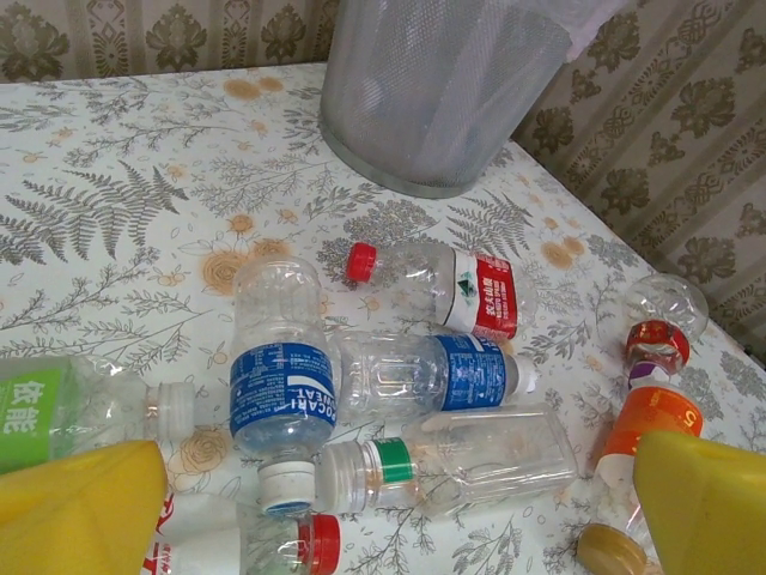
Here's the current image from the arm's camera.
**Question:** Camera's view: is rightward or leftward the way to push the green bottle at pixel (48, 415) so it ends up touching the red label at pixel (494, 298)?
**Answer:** Rightward

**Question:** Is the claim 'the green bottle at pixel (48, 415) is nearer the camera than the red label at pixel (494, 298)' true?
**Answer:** Yes

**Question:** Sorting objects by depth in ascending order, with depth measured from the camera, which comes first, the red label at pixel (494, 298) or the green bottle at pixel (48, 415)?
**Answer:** The green bottle

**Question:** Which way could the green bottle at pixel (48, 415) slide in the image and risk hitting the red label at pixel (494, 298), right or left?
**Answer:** Right

